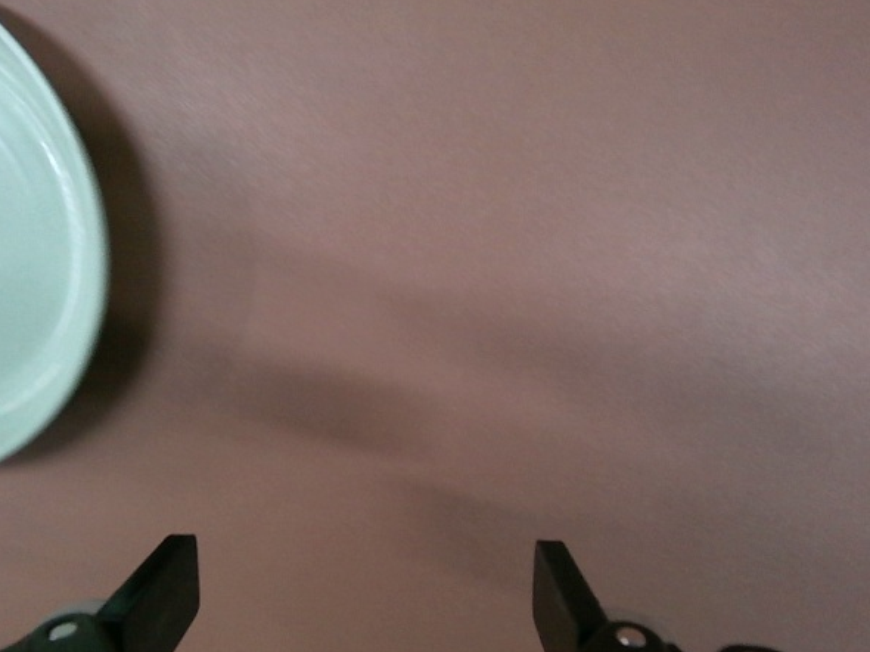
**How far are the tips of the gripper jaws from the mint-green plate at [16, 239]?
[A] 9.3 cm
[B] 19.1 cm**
B

